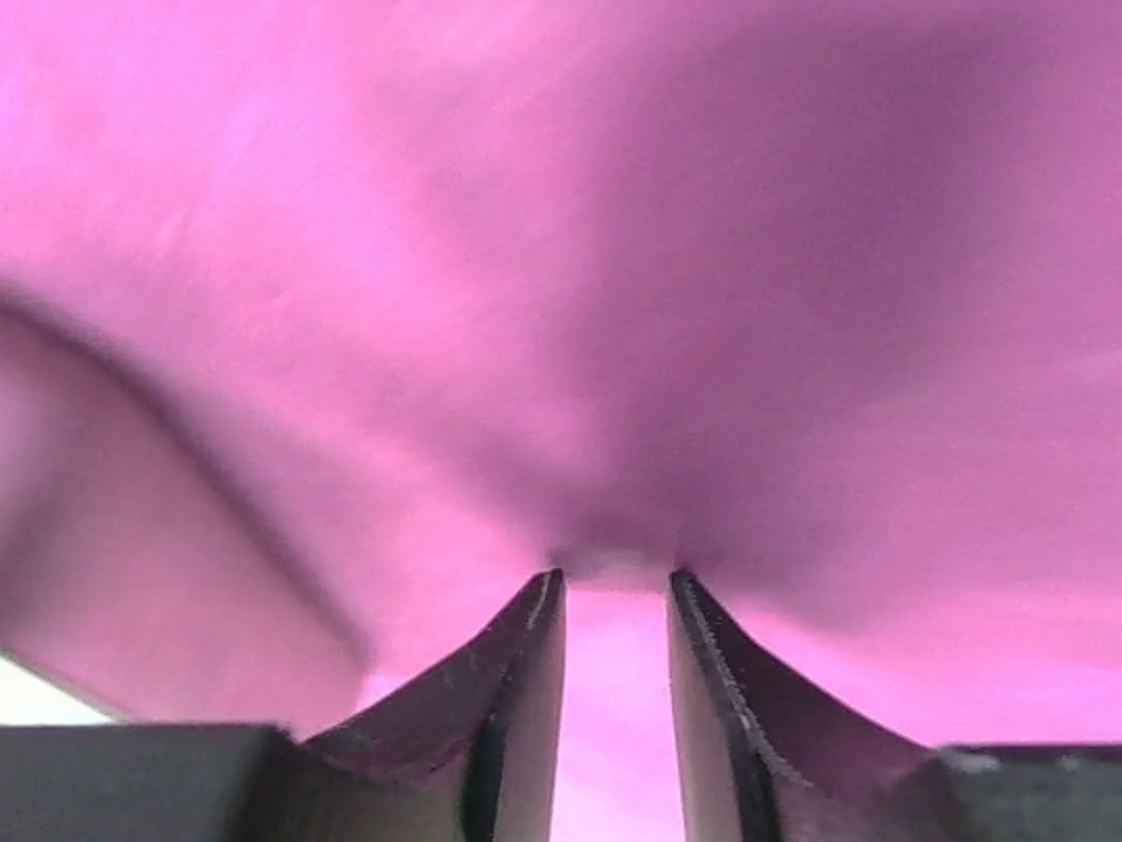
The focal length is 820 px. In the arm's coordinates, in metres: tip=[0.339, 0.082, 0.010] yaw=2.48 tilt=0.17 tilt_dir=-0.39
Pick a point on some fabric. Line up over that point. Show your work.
Fabric: pixel (368, 303)
Spot straight below the gripper: (615, 586)
Error right in the image ≈ -0.031 m
Error up in the image ≈ 0.064 m
Image right, in the arm's axes = (cos(yaw), sin(yaw)) = (cos(2.48), sin(2.48)) = (-0.789, 0.614)
Image up, in the arm's axes = (-sin(yaw), cos(yaw)) = (-0.614, -0.789)
Move = error right · image right + error up · image up = -0.031 · (-0.789, 0.614) + 0.064 · (-0.614, -0.789) = (-0.015, -0.070) m
Target = tip + move = (0.339, 0.082) + (-0.015, -0.070) = (0.324, 0.012) m
Distance to move = √((-0.015)² + (-0.070)²) = 0.072 m
Lined up already (within 0.02 m)? 0.072 ≥ 0.02, so no
